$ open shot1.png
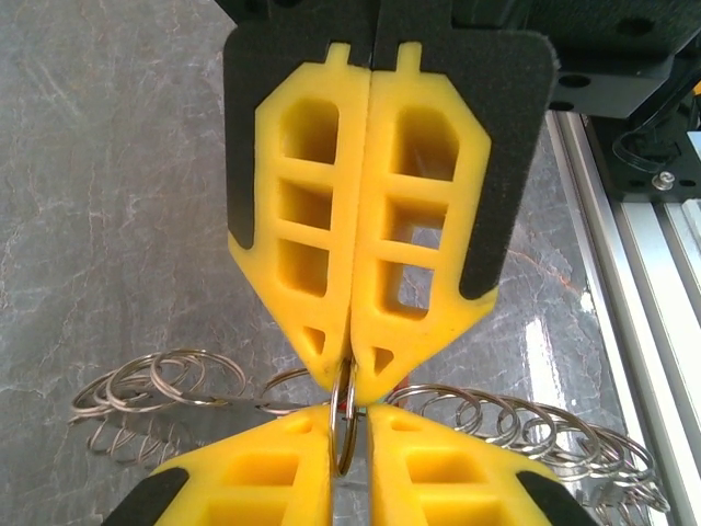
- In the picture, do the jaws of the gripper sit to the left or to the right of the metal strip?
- Left.
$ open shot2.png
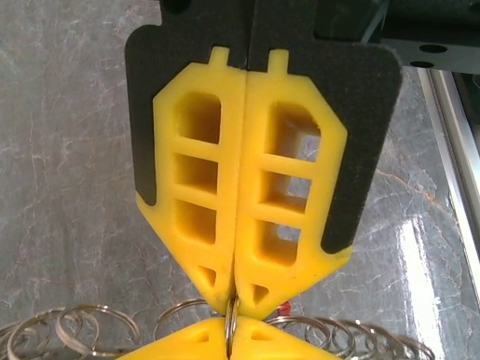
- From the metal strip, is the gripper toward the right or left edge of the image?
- Left.
